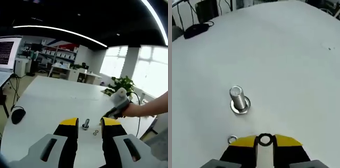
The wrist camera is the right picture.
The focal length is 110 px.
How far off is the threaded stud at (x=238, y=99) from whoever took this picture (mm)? 153 mm
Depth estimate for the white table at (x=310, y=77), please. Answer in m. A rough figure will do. 0.24 m
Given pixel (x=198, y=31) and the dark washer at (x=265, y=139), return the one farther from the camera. pixel (x=198, y=31)
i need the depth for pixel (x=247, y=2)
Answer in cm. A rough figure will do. 173 cm
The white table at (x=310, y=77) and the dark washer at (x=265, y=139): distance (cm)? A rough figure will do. 18 cm
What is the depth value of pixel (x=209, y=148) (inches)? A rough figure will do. 6 in
